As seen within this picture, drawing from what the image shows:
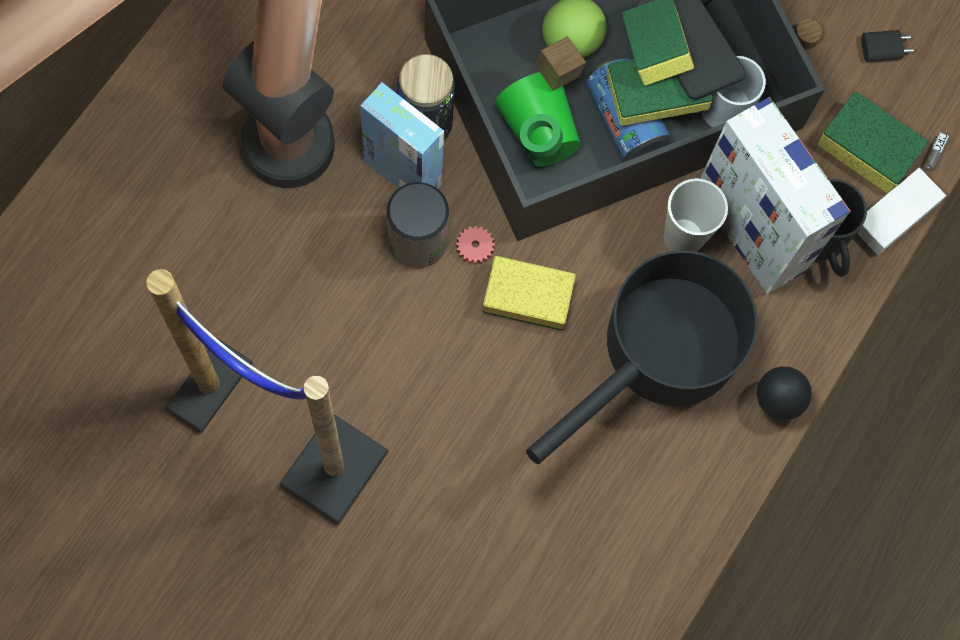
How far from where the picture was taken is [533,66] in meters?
2.11

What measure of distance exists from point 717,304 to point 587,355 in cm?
17.5

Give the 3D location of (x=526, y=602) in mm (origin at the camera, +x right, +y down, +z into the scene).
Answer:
(54, 330, 1912)

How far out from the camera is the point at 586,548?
1.93 meters

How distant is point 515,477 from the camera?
1.95 metres

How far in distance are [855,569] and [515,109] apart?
120.2cm

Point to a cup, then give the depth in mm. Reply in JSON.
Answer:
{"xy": [694, 214], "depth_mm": 2034}

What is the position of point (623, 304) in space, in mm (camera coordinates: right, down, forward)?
(177, -19, 2018)

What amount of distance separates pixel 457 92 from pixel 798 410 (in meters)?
0.57

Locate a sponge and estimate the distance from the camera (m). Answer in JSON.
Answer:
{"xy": [528, 293], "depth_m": 1.987}

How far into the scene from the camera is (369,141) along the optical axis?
198.0cm

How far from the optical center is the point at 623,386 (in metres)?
1.89

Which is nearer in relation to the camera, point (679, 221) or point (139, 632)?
point (139, 632)

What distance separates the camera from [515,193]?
193.9 cm

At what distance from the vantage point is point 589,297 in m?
2.02

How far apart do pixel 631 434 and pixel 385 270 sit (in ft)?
1.19

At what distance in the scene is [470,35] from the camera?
2.12 m

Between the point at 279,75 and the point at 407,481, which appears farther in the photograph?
the point at 407,481
